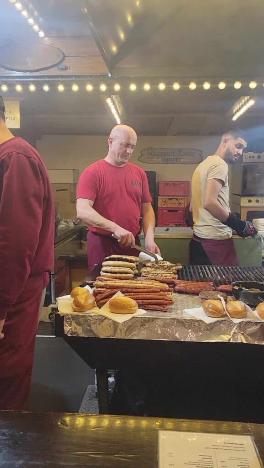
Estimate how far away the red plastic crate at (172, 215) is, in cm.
302.0
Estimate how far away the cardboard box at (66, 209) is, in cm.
305.3
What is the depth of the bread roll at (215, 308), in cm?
122.3
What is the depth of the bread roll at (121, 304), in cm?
125.3
